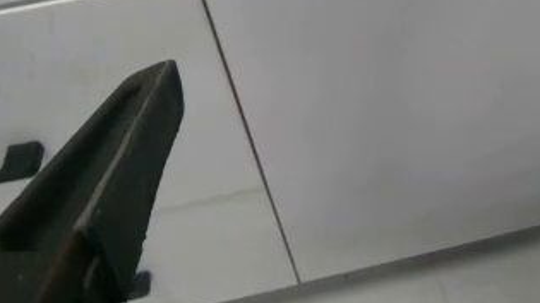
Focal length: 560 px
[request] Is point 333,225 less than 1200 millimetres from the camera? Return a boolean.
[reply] true
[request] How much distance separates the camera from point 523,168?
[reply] That's 534 millimetres.
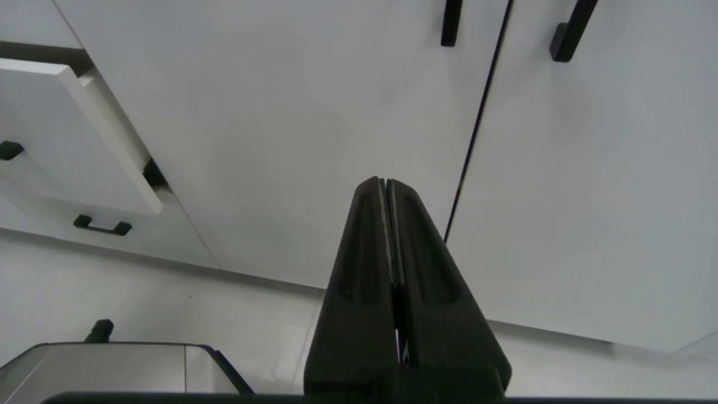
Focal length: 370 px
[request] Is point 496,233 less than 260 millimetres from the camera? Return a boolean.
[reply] false
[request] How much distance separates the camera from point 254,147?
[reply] That's 433 millimetres.
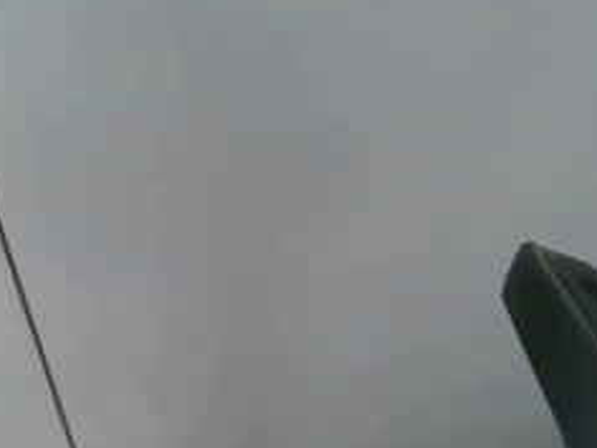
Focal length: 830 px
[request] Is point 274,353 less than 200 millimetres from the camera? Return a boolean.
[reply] false
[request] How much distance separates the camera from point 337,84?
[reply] That's 337 millimetres.
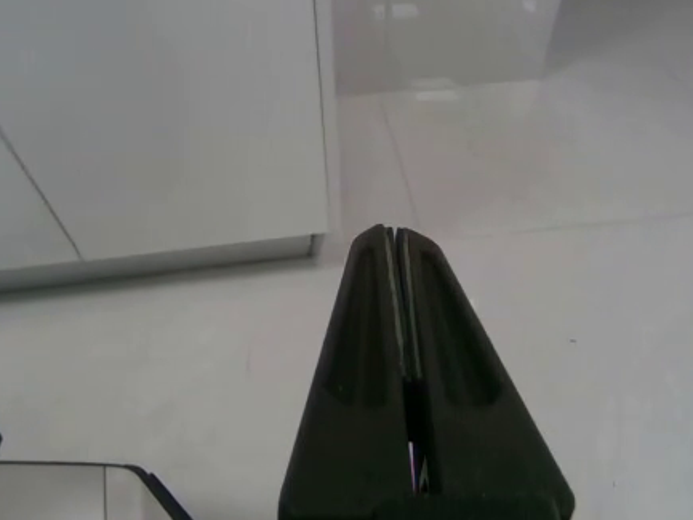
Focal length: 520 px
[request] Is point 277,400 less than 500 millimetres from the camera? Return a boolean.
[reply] false
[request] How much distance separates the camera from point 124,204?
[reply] That's 747 millimetres.
